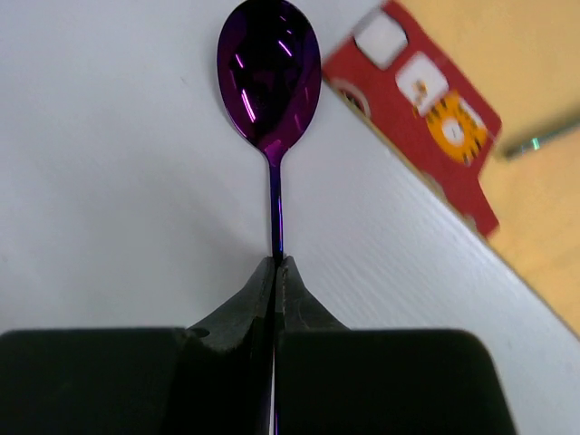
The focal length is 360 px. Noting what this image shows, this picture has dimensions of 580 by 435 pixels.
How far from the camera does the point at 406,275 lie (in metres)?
0.148

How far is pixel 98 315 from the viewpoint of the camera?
158 millimetres

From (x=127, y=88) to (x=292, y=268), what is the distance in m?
0.103

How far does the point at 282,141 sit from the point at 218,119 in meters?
0.029

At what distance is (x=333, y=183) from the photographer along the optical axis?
0.147 meters

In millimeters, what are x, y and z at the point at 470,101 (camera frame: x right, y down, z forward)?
(71, -47, 140)

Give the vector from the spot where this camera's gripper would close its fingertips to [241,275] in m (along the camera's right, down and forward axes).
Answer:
(-0.016, 0.005, 0.004)

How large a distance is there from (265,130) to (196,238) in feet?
0.178

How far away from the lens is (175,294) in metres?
0.155

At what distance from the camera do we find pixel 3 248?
159 mm

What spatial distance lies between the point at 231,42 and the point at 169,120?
4.1 cm

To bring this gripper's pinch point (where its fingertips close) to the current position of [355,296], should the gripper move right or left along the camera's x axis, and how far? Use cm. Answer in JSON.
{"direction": "right", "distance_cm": 3.2}

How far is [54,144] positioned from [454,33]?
0.564ft

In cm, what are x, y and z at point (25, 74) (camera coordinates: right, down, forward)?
(-11.4, -6.2, 15.2)

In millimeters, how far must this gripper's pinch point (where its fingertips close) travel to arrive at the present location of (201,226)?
37

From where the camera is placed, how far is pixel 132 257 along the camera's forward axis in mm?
155

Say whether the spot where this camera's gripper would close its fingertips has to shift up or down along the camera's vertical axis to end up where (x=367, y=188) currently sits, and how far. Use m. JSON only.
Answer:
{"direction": "up", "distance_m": 0.032}

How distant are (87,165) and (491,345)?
18.7 cm

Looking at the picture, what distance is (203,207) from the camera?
0.151 meters

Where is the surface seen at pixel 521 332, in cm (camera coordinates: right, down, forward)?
(9.5, 4.6, 14.6)

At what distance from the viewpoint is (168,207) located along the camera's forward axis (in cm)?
15.2

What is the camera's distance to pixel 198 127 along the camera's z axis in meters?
0.149
